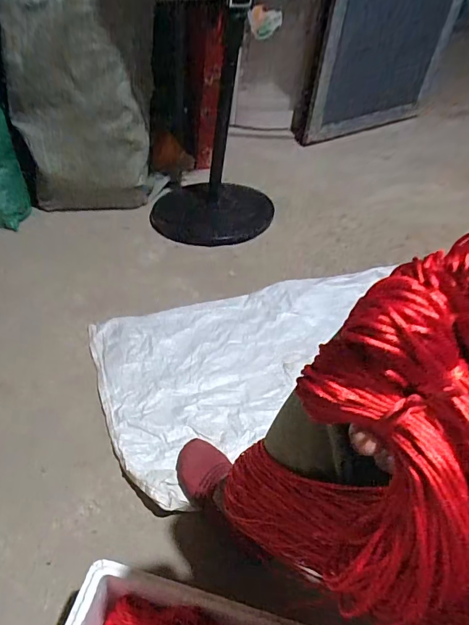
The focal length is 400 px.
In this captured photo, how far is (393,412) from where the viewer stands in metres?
0.200

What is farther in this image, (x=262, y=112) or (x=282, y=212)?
(x=262, y=112)

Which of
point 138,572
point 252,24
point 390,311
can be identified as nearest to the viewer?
point 390,311

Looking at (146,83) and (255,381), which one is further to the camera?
(146,83)

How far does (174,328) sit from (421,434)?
2.793 feet

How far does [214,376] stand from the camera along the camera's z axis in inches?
35.56

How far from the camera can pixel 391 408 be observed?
0.659 ft

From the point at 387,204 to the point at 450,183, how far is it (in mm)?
290

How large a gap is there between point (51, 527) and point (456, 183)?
166.6 cm

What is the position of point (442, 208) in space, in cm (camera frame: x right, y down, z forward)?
(62.2, -27.2, 157.1)

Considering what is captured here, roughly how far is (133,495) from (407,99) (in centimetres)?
200.3

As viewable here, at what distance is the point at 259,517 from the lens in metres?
0.443

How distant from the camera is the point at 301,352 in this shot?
0.977m

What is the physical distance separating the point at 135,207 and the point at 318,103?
88.6 centimetres

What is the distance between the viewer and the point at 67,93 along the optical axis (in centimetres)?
128.4

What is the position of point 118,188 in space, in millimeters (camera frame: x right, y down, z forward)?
(-411, -392, 1508)

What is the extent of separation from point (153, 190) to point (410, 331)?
1512 millimetres

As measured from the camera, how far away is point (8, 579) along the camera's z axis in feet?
1.631

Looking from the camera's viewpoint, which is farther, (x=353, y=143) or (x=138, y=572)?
(x=353, y=143)

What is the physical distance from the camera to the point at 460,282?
0.677 ft

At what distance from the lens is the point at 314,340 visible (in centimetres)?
101.3

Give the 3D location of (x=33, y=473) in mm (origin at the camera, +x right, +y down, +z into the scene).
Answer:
(-373, 295, 655)

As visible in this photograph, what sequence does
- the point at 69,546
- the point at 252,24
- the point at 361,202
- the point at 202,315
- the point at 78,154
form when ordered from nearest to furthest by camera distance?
1. the point at 69,546
2. the point at 202,315
3. the point at 78,154
4. the point at 361,202
5. the point at 252,24
